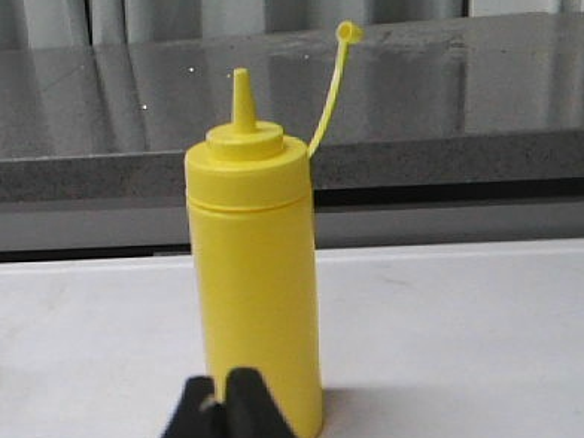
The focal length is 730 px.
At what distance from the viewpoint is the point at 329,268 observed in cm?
61.7

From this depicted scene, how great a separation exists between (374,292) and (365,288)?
11 millimetres

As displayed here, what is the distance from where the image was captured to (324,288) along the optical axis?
58.7 centimetres

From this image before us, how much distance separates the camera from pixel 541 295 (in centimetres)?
56.1

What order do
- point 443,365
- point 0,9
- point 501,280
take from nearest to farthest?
point 443,365, point 501,280, point 0,9

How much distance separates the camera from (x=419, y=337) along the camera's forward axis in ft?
1.69

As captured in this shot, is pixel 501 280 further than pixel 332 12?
No

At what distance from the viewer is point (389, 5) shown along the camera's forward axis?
1.21 meters

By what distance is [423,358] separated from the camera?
492mm

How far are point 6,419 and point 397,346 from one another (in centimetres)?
25.9

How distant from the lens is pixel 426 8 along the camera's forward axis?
1.20m

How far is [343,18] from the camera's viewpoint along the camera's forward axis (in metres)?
1.22

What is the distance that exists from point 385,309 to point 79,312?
0.777 feet

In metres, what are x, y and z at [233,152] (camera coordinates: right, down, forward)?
(-0.028, -0.032, 0.350)

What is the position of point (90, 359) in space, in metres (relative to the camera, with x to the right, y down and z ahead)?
(-0.141, 0.099, 0.503)

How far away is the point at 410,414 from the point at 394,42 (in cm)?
69.8

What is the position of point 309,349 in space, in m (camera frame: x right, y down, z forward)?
(0.009, 0.069, 0.389)

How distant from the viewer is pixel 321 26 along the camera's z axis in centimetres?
123.4

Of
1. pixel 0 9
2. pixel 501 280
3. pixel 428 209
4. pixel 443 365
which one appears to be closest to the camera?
pixel 443 365

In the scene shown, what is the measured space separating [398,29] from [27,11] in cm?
59.3

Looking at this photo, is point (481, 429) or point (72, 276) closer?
point (481, 429)

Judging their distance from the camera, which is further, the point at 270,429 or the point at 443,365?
the point at 443,365

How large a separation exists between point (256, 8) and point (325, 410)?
872mm
